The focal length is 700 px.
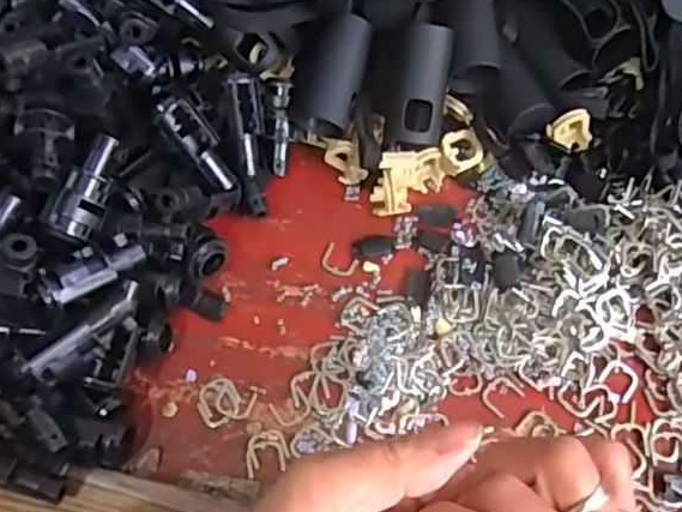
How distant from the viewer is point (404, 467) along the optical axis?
198 millimetres

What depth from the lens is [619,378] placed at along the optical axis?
357 mm

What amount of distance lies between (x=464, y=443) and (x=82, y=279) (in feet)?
0.67

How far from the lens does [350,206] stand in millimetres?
407

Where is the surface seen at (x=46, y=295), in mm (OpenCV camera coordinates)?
(-132, 18, 322)

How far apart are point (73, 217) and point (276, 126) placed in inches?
4.78

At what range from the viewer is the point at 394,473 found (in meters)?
0.20

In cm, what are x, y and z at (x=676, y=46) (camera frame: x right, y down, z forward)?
(19.2, -11.9, 39.8)

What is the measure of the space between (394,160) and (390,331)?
0.316ft

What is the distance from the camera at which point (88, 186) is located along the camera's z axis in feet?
1.13

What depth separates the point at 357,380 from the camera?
359 mm

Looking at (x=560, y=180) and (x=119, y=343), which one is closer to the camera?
(x=119, y=343)

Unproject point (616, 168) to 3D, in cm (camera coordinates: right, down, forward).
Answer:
(15.4, -4.9, 38.5)

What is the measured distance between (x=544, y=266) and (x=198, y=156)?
19.3 cm

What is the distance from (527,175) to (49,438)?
27.8 centimetres

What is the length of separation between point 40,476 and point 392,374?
0.17m

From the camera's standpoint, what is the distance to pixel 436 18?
40.3 centimetres

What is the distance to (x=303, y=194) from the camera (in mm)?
412

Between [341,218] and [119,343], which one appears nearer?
[119,343]

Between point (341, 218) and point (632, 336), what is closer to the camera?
point (632, 336)

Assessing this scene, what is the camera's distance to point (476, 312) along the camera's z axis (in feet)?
1.21
